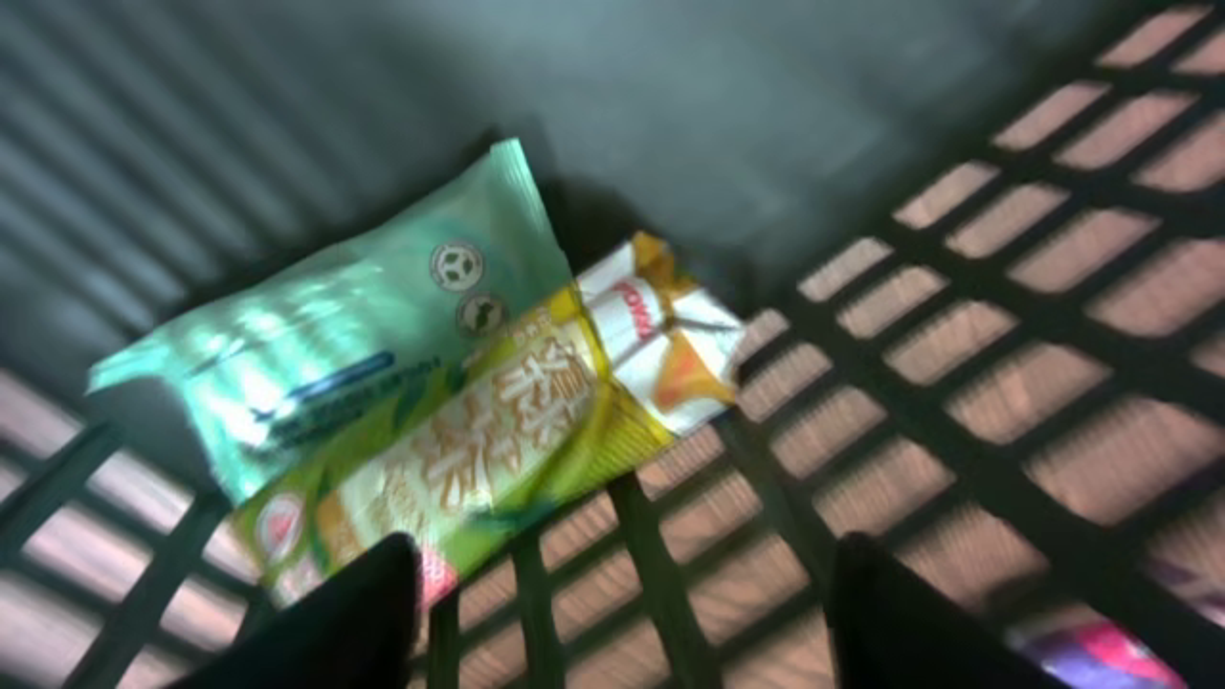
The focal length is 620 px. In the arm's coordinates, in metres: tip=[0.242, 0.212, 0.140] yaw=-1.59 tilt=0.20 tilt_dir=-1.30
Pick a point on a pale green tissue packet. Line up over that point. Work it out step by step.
Pale green tissue packet: pixel (351, 333)
Spot straight below the gripper: (565, 390)
Offset right in the image: about -0.055 m
Offset up in the image: about 0.004 m
Image right, in the arm's axes = (cos(yaw), sin(yaw)) = (cos(-1.59), sin(-1.59)) = (-0.019, -1.000)
Image up, in the arm's axes = (-sin(yaw), cos(yaw)) = (1.000, -0.019)
Move = offset right * image right + offset up * image up = -0.055 * (-0.019, -1.000) + 0.004 * (1.000, -0.019) = (0.005, 0.055) m
Target = tip + move = (0.242, 0.212) + (0.005, 0.055) = (0.247, 0.267) m
Length of the move = sqrt(0.005^2 + 0.055^2) = 0.055 m
Lined up to begin with (within 0.02 m)? 0.055 >= 0.02, so no
